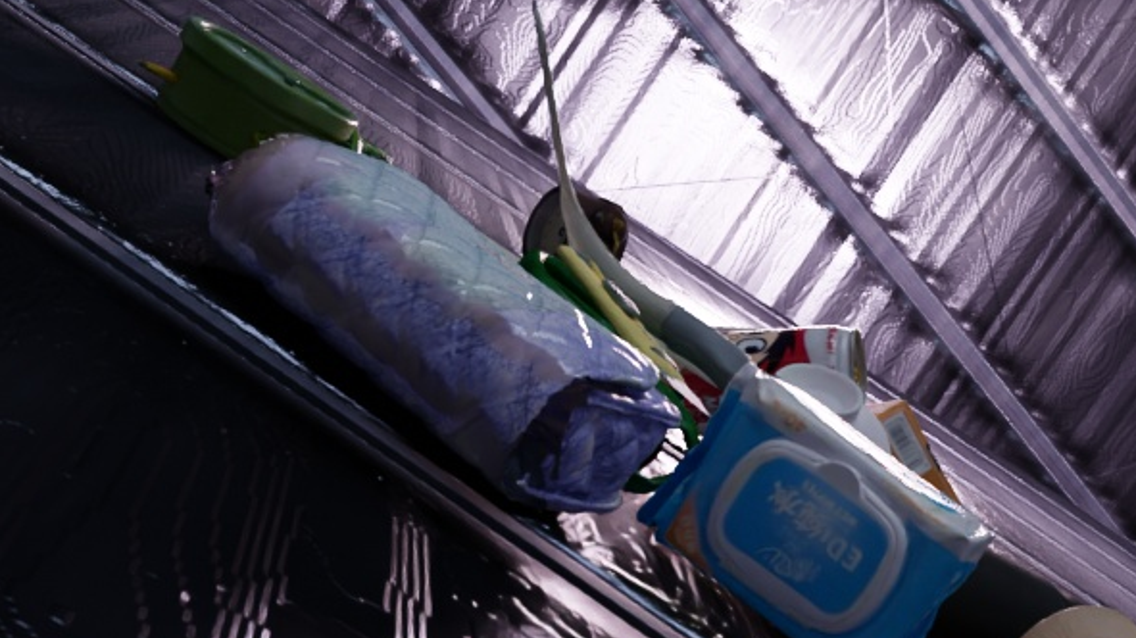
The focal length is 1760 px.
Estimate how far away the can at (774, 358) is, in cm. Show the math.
Edges: (681, 376), (865, 346)
Actual span ≈ 11.0 cm
Span in pixels = √((865 − 681)² + (376 − 346)²) = 186 px
Depth = focal length × actual span ÷ span in pixels = 1760 × 11.0 ÷ 186 = 104.1 cm
